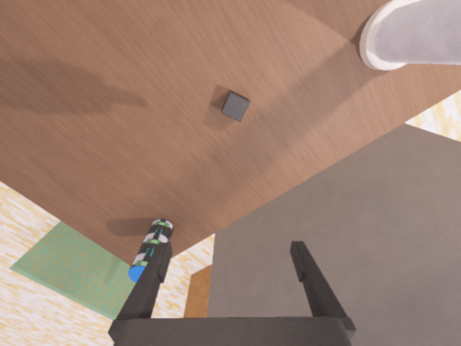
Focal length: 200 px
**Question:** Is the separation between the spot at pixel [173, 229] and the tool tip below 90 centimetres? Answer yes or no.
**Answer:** Yes

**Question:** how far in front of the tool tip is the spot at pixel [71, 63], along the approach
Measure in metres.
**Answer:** 0.270 metres in the pointing direction.

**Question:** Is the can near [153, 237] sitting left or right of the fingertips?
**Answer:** For the can near [153, 237], it's left.

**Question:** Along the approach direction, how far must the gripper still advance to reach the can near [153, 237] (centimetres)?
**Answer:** Estimated 20.0 centimetres.

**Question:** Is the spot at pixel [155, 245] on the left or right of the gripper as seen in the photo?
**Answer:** My answer: left.

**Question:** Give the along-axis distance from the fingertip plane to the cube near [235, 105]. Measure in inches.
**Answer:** Around 9.1 inches to go.

